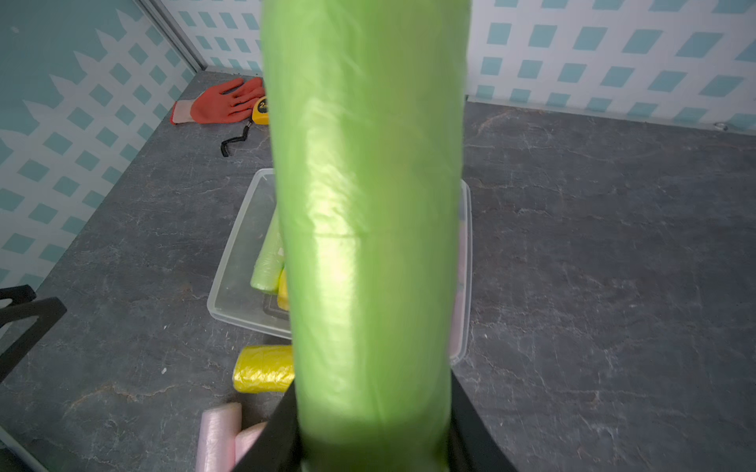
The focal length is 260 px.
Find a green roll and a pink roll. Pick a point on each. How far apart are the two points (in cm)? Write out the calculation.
Green roll: at (366, 66), depth ≈ 4.8 cm
Pink roll: at (221, 420), depth ≈ 31.0 cm
Difference across the image ≈ 29.5 cm
Depth difference = 31.0 - 4.8 = 26.2 cm
Straight-line distance = sqrt(difference across the image^2 + depth difference^2) = sqrt(29.5^2 + 26.2^2) = 39.5 cm
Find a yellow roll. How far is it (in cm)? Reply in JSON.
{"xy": [264, 371], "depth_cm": 31.8}
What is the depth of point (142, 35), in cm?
60.0
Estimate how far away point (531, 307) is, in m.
0.338
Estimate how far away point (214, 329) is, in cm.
40.0
